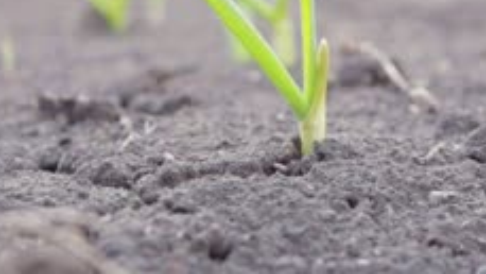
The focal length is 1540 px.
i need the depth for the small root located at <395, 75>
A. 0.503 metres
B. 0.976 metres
A.
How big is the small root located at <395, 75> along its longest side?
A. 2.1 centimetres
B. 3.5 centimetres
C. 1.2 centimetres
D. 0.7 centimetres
B.
